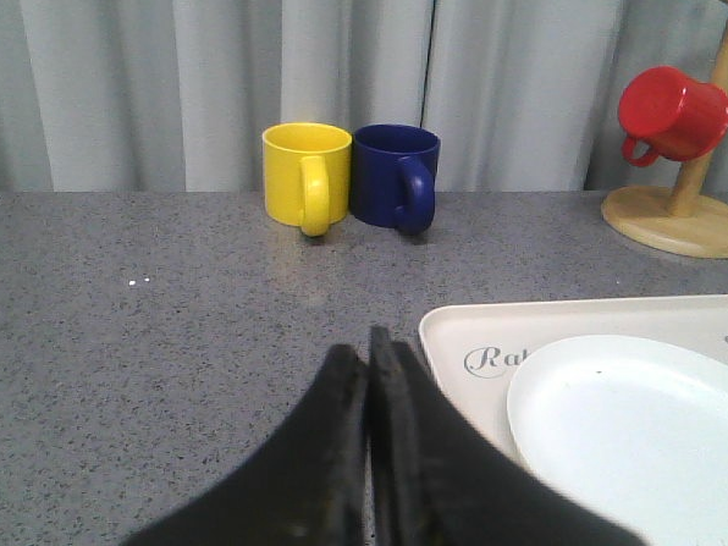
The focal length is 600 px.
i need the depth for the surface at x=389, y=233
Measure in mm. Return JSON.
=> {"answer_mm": 590}
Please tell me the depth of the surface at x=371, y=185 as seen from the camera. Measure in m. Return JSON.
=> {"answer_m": 0.582}
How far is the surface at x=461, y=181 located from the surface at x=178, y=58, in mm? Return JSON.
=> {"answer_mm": 331}
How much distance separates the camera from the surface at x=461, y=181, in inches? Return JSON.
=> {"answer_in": 27.3}
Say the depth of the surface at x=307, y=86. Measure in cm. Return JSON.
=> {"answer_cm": 60.6}
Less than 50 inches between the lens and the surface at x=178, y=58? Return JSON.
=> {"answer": true}
